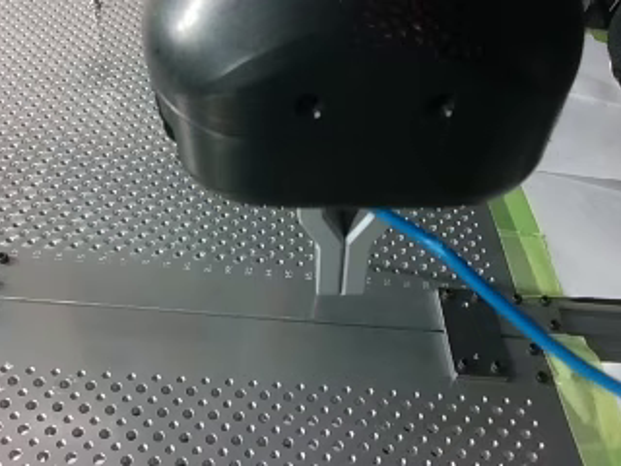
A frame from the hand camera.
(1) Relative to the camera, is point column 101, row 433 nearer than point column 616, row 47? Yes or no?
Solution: Yes
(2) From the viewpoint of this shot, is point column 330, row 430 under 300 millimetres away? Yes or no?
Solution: No
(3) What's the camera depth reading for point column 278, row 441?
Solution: 458 millimetres
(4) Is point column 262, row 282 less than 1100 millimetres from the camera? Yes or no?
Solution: Yes
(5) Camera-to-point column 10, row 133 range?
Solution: 672 millimetres
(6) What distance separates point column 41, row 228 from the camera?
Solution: 578 millimetres
